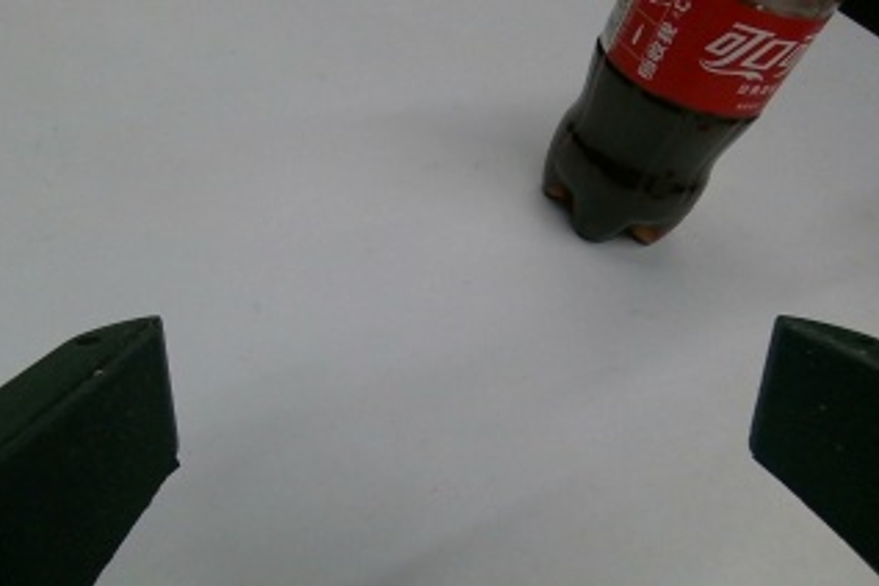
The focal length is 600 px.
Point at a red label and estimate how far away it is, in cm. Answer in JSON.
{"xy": [709, 51], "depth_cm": 17.9}
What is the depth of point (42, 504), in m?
0.063
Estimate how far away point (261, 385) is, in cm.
17.4
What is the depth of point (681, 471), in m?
0.188
